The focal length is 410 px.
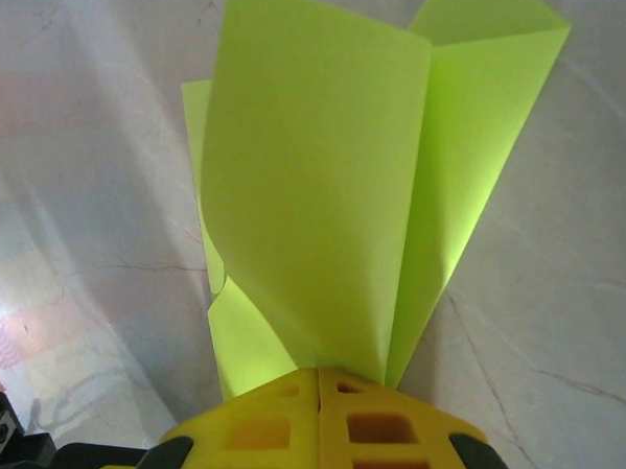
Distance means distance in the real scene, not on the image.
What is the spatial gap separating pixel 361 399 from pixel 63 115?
13.4cm

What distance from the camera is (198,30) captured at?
0.088 m

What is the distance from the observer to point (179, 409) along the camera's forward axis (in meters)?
0.148

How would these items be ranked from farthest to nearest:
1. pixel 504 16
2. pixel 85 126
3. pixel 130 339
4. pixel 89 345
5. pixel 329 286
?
pixel 89 345 > pixel 130 339 > pixel 85 126 > pixel 329 286 > pixel 504 16

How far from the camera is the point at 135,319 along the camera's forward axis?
5.89 inches

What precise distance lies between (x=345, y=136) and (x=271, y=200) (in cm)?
2.2

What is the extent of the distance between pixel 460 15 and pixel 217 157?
0.054 meters

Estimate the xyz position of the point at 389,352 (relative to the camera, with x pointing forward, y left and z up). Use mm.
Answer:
(78, -15, -22)

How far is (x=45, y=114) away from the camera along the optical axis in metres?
0.148

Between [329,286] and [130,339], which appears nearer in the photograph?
[329,286]

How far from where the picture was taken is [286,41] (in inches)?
2.61

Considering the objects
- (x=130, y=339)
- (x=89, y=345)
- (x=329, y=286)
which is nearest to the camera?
(x=329, y=286)

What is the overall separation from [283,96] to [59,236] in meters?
0.149

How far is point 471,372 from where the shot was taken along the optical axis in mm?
70

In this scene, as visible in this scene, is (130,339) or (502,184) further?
(130,339)

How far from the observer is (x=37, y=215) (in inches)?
7.23

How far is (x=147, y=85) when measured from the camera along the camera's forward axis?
10.4 cm

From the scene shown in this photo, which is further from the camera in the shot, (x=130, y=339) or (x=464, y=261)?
(x=130, y=339)

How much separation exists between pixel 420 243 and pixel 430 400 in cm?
3.2

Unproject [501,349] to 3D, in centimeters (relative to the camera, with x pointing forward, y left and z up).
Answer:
(6.5, -3.0, -1.8)

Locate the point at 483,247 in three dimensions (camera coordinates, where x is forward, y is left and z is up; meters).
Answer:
(0.063, -0.026, -0.002)

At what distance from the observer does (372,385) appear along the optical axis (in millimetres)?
80
